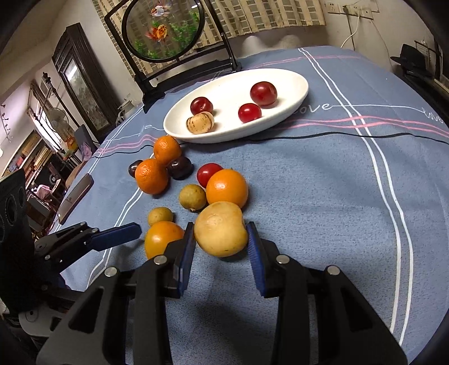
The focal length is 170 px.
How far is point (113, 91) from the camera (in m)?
1.290
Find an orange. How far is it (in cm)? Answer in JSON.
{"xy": [227, 186], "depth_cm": 13.8}
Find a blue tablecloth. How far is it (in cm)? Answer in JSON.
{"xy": [323, 196], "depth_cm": 12.7}
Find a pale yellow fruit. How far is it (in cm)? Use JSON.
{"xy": [220, 229], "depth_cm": 10.2}
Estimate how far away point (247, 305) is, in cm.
9.9
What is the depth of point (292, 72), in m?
0.250
